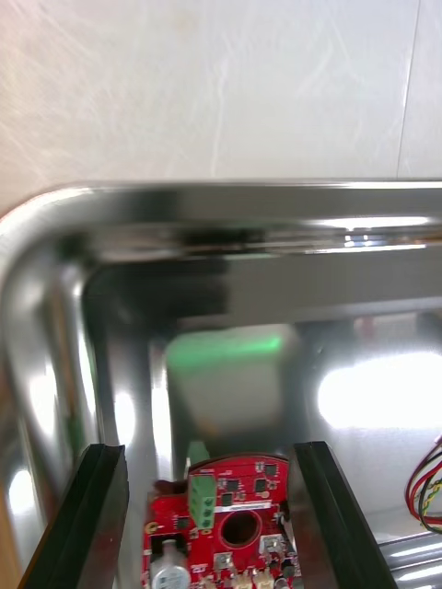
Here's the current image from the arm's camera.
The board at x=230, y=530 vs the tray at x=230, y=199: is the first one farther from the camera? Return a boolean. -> true
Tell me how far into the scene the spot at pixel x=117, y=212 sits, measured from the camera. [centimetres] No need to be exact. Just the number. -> 10
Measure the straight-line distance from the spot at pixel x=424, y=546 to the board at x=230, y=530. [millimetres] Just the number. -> 134
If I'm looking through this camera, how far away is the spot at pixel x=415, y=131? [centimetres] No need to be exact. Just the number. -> 14
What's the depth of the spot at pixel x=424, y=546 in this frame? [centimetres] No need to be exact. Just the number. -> 22
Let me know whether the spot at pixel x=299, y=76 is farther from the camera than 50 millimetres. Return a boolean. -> true
